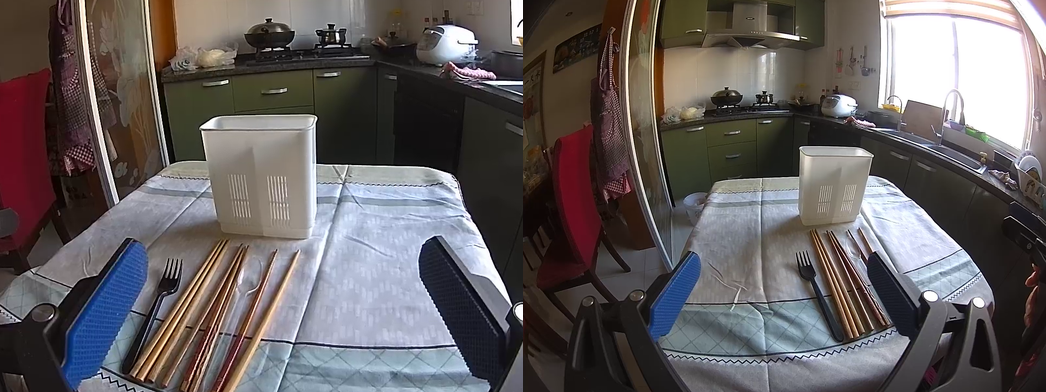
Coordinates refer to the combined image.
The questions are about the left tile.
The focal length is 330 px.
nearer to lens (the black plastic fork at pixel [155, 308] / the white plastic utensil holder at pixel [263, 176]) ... black plastic fork
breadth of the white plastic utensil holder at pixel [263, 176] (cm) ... 14.2
